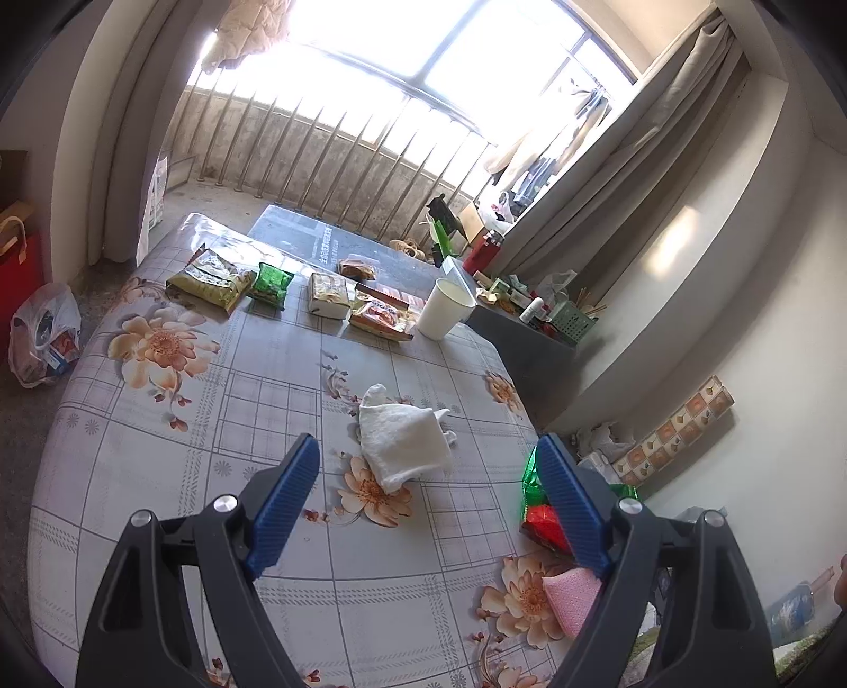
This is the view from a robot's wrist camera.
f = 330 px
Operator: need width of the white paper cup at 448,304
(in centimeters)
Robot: 6.0 centimeters
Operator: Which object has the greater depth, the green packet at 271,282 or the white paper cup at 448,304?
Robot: the white paper cup
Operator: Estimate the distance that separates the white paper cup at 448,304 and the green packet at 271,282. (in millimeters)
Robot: 263 millimeters
